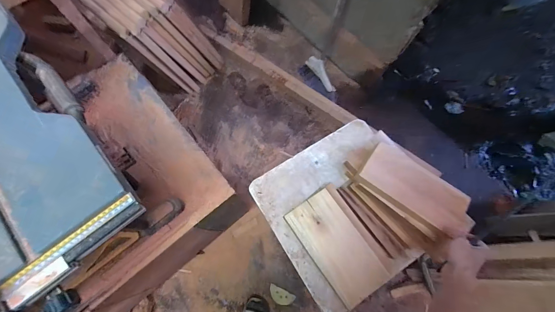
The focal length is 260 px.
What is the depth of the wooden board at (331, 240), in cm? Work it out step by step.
Edges: (308, 198), (372, 292)
Actual size: about 32.0 cm
Size in the image = sqrt((372 - 308)^2 + (292 - 198)^2) = 114 px
Distance from the camera = focal length * actual size / size in the image = 260 * 32.0 / 114 = 73.0 cm
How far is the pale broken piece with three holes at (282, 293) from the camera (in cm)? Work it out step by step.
Edges: (269, 286), (295, 299)
Actual size: about 12.9 cm
Size in the image = sqrt((295 - 269)^2 + (299 - 286)^2) = 29 px
Distance from the camera = focal length * actual size / size in the image = 260 * 12.9 / 29 = 115.7 cm
